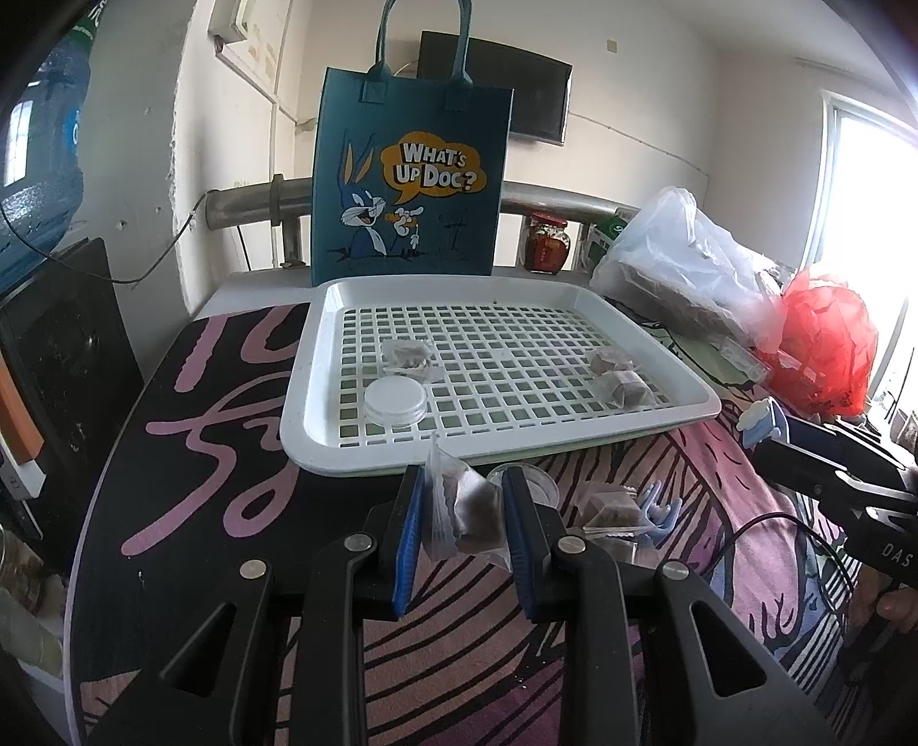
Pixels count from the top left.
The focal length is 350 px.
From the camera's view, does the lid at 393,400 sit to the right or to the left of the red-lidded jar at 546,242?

left

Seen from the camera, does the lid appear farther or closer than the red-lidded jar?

closer

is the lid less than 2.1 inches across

yes

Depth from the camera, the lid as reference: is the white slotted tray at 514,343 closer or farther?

farther

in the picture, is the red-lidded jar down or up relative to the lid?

up

